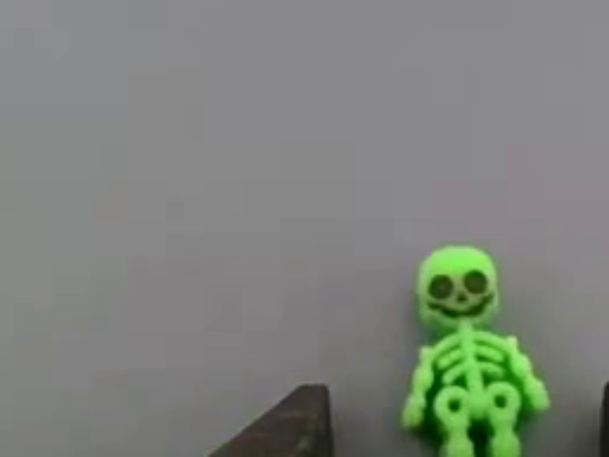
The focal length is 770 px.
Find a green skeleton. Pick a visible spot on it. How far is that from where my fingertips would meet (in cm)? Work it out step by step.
Where the fingertips would meet: pixel (463, 430), depth: about 10.9 cm
Green skeleton: pixel (475, 389), depth: about 10.4 cm
Ahead = object depth - fingertip depth = 10.4 - 10.9 = -0.5 cm
Right of the fingertips: about 0.1 cm
Down from the fingertips: about -0.6 cm
Distance = sqrt(ahead^2 + right^2 + down^2) = sqrt((-0.5)^2 + 0.1^2 + (-0.6)^2) = 0.8 cm
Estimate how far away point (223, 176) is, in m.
0.123
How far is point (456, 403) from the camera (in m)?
0.105
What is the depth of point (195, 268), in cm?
11.8
